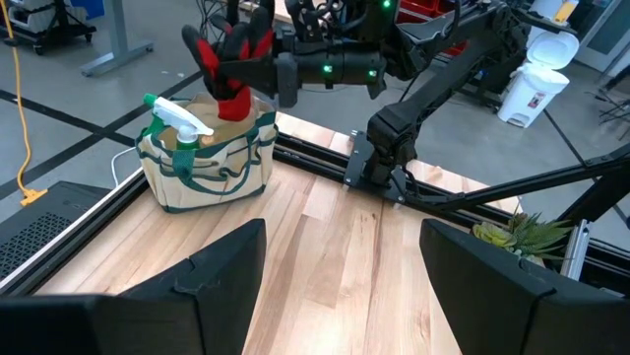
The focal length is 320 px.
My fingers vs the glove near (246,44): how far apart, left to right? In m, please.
About 0.098 m to the left, I think.

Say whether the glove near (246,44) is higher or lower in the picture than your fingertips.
In the picture, the glove near (246,44) appears higher than the fingertips.

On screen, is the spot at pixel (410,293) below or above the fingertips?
The spot at pixel (410,293) appears below the fingertips in the picture.

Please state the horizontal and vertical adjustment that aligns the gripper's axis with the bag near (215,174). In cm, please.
Go 15.4 cm to the left and 8.7 cm down.

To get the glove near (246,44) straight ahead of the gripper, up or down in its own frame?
Go up.

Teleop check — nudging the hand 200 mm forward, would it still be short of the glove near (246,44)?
Yes.

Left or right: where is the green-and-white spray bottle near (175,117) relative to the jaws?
Left for the green-and-white spray bottle near (175,117).

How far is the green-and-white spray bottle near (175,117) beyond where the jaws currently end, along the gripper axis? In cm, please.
The green-and-white spray bottle near (175,117): 32.3 cm.

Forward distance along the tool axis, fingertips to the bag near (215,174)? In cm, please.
32.3 cm along the approach axis.

